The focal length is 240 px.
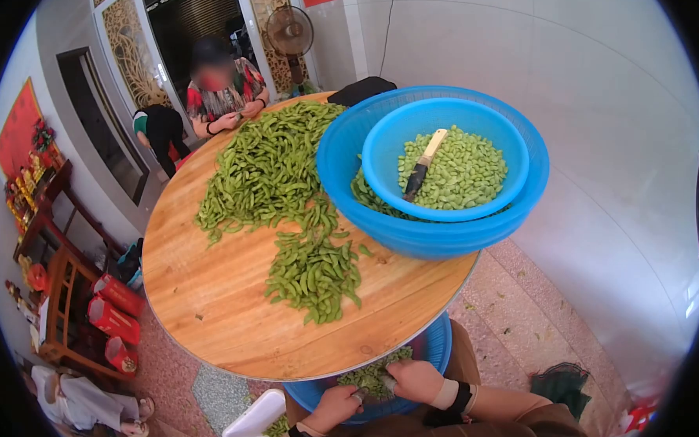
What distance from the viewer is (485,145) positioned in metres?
0.405

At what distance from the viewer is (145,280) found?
51.5 cm

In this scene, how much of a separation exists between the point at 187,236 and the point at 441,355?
74.3cm

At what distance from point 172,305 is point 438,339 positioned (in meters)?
0.661

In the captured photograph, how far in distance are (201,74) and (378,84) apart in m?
0.886

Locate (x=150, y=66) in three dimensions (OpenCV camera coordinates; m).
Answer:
(-2.257, -1.662, 1.586)

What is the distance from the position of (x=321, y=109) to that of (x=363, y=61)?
1.455 m

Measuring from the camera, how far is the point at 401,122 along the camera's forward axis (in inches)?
18.28

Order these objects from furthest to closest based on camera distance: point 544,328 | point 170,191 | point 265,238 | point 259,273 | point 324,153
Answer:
point 544,328 > point 170,191 > point 265,238 > point 259,273 > point 324,153

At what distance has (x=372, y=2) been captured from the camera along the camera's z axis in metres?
1.359

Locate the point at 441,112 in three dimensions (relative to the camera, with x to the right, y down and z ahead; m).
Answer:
(0.195, -0.222, 0.450)

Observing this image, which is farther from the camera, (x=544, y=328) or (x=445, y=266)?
(x=544, y=328)

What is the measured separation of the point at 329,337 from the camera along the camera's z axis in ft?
1.274

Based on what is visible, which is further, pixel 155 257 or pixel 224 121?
pixel 224 121

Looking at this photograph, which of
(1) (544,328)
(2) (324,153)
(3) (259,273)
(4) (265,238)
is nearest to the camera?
(2) (324,153)

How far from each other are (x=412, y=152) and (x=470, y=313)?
0.969 m

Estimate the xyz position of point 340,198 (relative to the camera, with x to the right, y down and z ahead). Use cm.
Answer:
(-1.3, -3.0, 35.7)

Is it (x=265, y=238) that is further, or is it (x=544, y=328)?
(x=544, y=328)

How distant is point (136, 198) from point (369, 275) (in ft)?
8.843

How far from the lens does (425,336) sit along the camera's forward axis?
1.857 feet

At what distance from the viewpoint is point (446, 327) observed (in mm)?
477

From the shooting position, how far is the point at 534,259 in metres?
1.140

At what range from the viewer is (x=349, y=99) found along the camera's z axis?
929 millimetres
